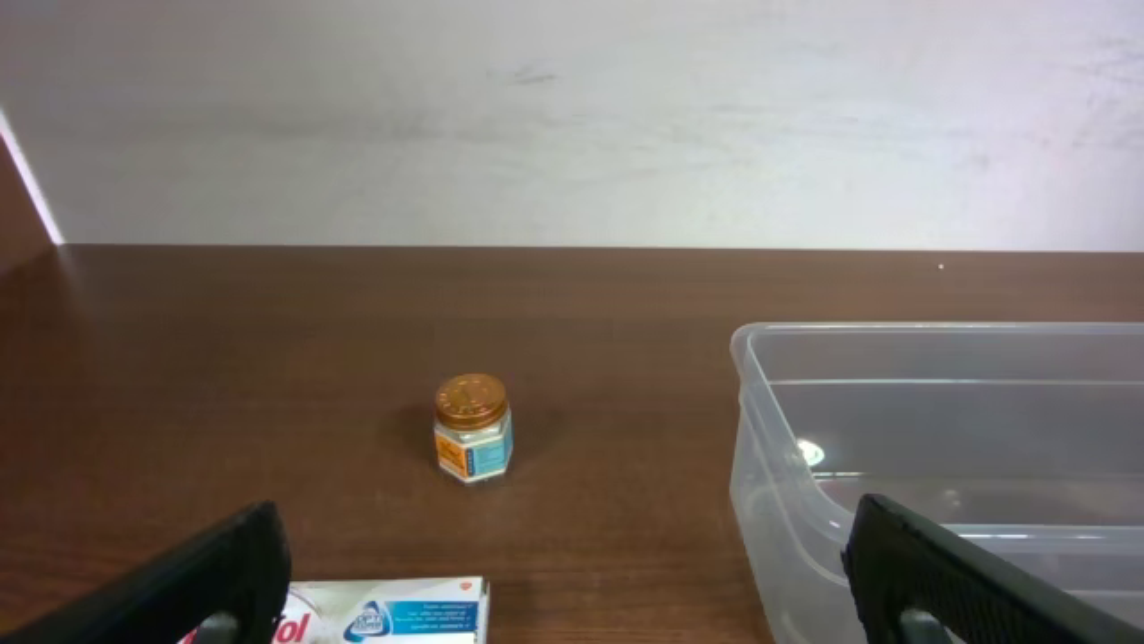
Measured side to side, is the small gold-lidded jar larger than 0.03 metres?
Yes
Determine the length of the small gold-lidded jar. Answer in m. A rough figure will do. Answer in a sentence.
The true length of the small gold-lidded jar, not its pixel size, is 0.06 metres.
